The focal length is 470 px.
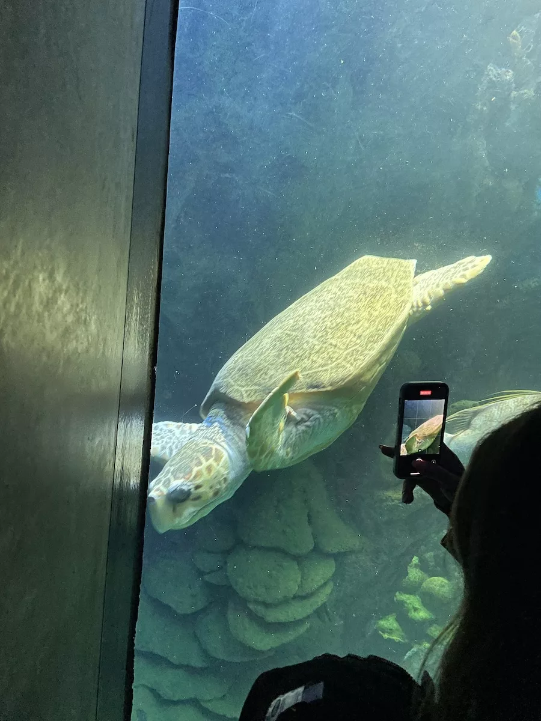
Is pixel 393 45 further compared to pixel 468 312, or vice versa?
pixel 393 45

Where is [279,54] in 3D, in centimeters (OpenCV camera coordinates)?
(11, -402, 623)

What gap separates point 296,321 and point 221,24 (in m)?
4.48

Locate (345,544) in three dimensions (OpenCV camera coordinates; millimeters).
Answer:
(589, 1433, 3693)

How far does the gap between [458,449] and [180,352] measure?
299cm

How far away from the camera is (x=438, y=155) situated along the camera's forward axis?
18.9ft

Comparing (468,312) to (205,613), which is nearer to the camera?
(205,613)

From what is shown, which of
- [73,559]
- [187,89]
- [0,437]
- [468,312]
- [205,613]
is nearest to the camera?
[0,437]

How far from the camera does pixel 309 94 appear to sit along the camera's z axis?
19.8 ft

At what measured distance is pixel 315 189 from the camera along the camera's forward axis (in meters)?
5.53

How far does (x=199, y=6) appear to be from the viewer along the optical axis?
6000 mm

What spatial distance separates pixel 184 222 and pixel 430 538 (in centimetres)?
412

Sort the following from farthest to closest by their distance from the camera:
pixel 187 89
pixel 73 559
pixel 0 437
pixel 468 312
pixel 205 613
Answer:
pixel 187 89
pixel 468 312
pixel 205 613
pixel 73 559
pixel 0 437

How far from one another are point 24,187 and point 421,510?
424cm

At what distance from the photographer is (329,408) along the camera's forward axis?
3424 mm

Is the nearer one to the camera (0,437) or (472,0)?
(0,437)

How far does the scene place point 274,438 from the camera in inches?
117

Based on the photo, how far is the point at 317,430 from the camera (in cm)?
339

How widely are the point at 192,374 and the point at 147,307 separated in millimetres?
4524

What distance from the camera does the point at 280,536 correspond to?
11.4 feet

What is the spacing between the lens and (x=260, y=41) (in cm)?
616

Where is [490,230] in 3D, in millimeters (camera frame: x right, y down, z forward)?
(2527, -1493, 5430)

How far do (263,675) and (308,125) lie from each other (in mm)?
6378
